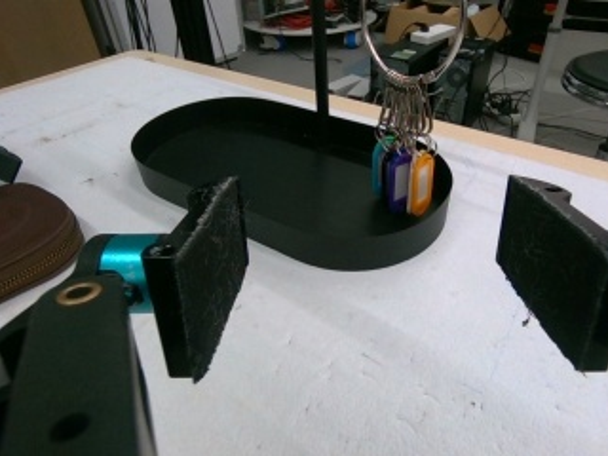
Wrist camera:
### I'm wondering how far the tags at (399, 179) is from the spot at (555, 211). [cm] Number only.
22.0

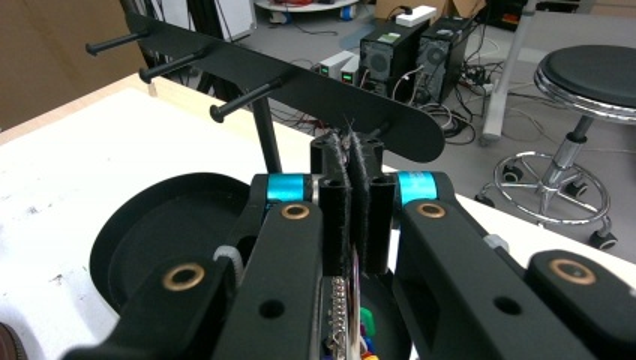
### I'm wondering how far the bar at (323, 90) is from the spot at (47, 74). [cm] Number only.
189.9

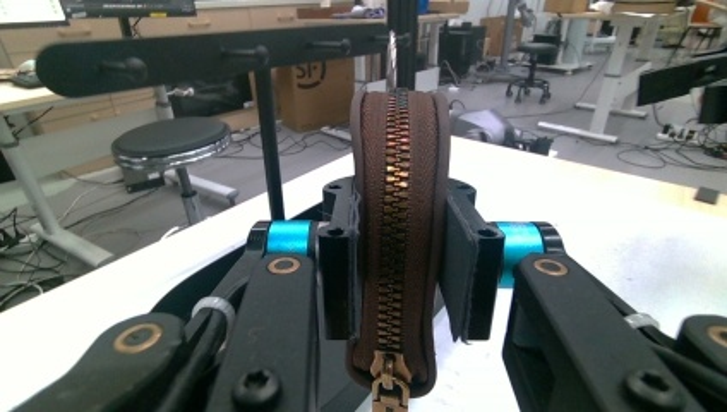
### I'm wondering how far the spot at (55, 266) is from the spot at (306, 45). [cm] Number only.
162.8

